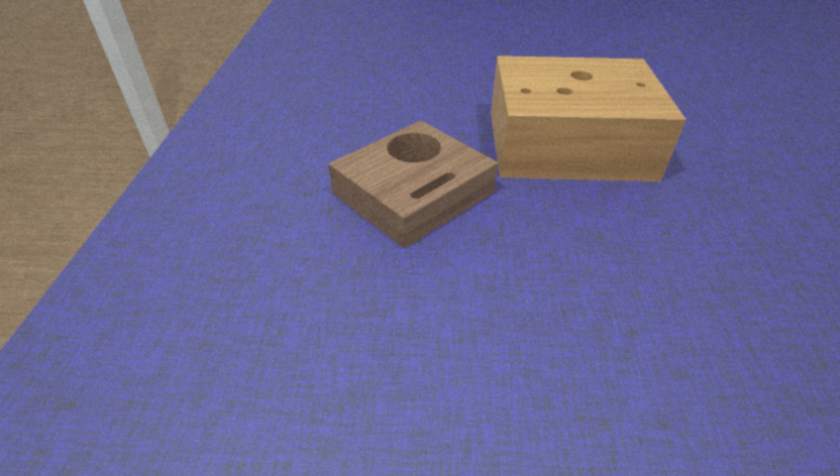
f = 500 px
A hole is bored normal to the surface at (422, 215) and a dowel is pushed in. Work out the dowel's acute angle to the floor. 0 deg
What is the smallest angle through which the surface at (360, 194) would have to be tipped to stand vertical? 0 deg
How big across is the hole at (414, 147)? 4 centimeters
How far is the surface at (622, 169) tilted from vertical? 0 deg
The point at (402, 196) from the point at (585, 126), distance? 12 centimeters
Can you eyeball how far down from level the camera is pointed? 43 deg
